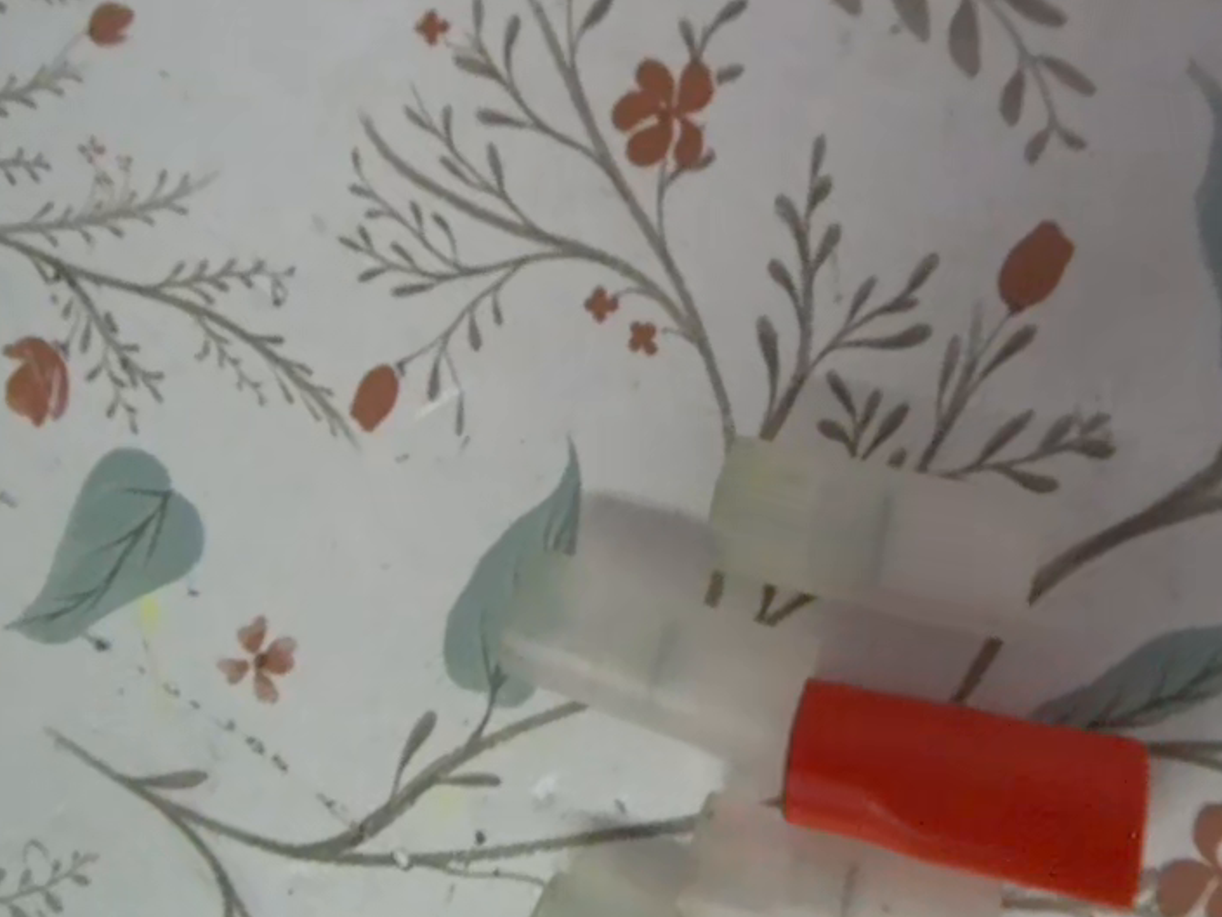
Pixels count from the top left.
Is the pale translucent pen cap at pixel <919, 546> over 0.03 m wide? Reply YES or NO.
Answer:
NO
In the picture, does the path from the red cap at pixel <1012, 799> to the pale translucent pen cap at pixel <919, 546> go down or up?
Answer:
up
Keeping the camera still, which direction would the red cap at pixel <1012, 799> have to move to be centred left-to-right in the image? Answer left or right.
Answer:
left
